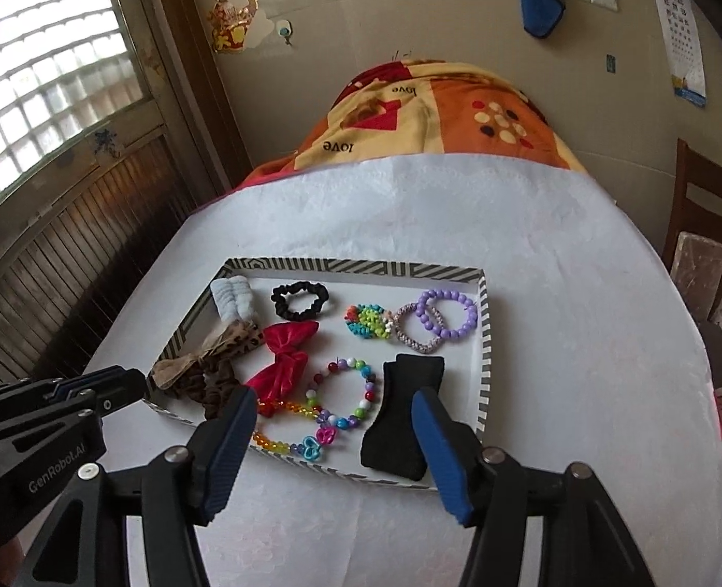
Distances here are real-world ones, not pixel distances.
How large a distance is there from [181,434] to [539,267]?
463 mm

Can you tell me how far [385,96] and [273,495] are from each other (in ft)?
2.37

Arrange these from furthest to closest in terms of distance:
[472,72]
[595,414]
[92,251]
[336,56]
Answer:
[336,56], [472,72], [92,251], [595,414]

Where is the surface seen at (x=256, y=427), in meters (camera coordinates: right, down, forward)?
(-0.096, 0.125, 0.265)

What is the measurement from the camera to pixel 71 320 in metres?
0.40

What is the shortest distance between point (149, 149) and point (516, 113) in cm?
79.5

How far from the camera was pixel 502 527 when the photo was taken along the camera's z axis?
0.168 ft

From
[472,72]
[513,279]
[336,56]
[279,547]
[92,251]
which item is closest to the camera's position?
[279,547]

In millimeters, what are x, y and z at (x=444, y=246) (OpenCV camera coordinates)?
(111, -63, 411)

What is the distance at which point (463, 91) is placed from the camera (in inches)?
21.72

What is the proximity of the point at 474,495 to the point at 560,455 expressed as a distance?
217mm

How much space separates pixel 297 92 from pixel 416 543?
0.90m

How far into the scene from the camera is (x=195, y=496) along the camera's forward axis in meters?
0.06

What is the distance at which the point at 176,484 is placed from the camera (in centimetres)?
5.9

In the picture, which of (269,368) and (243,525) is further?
(269,368)

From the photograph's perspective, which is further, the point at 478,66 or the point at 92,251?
the point at 478,66

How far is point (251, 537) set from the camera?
19.1 cm

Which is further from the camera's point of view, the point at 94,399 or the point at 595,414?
the point at 595,414

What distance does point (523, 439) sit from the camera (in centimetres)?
22.5

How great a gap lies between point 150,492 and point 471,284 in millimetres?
340

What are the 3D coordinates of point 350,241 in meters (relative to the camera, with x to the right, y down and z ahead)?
(-0.014, -0.073, 0.441)

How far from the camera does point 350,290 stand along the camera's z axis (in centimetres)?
37.8

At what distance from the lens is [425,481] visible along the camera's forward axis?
21.0 cm
